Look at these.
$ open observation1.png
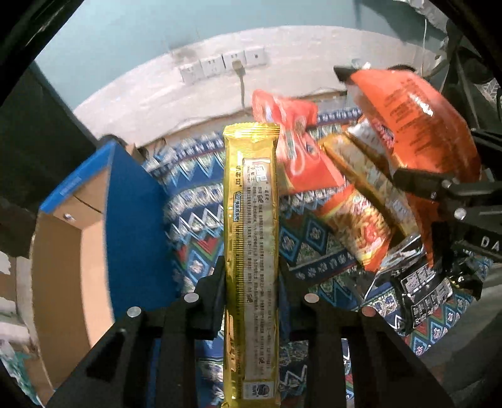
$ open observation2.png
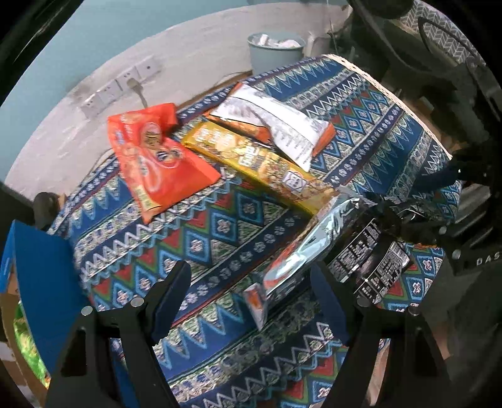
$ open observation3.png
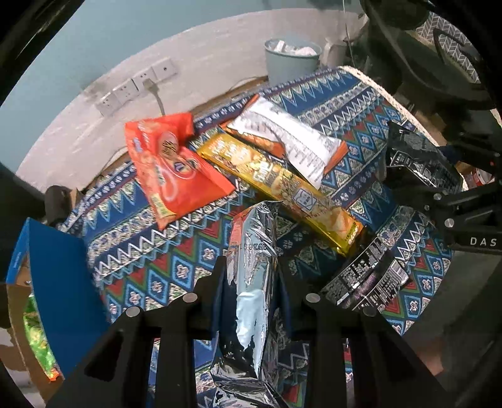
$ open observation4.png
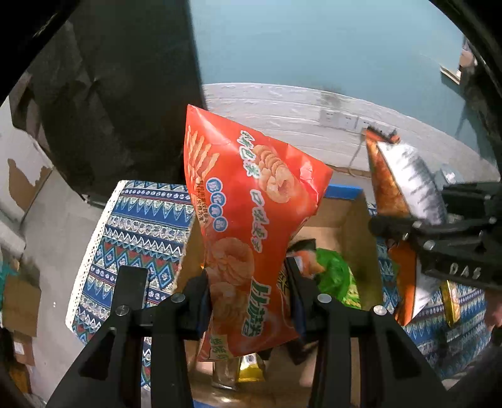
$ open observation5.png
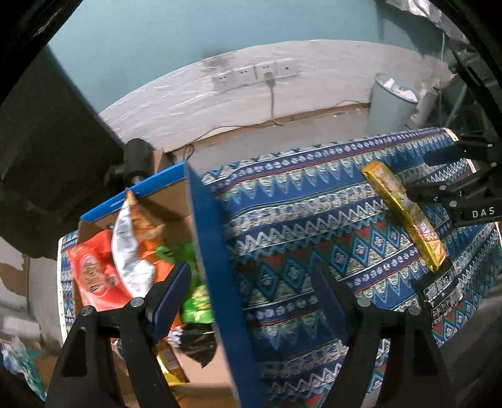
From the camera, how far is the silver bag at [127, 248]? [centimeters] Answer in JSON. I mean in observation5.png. {"answer_cm": 16.2}
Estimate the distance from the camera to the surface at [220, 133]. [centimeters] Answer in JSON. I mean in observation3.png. {"answer_cm": 23.8}
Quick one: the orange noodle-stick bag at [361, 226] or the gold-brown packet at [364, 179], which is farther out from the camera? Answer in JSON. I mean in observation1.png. {"answer": "gold-brown packet"}
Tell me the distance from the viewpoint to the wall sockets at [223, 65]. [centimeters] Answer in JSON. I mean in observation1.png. {"answer_cm": 58.7}
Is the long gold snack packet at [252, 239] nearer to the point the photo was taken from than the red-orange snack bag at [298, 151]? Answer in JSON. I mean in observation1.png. {"answer": true}
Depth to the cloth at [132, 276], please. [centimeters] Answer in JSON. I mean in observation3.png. {"answer_cm": 19.1}
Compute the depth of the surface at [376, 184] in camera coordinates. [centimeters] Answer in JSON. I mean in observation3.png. {"answer_cm": 23.2}
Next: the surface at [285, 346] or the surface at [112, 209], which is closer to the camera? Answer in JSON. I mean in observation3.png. {"answer": "surface at [285, 346]"}
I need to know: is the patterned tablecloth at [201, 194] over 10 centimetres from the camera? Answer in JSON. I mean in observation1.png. {"answer": true}
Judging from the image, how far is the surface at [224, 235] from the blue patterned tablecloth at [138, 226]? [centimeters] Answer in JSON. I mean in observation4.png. {"answer_cm": 35.2}
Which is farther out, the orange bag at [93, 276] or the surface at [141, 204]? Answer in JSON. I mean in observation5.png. {"answer": "surface at [141, 204]"}
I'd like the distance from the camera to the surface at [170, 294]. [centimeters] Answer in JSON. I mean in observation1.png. {"answer_cm": 18.6}
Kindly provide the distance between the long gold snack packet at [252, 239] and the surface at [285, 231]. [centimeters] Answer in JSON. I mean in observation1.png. {"answer_cm": 12.8}
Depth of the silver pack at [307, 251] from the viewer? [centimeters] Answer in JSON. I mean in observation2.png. {"answer_cm": 14.3}
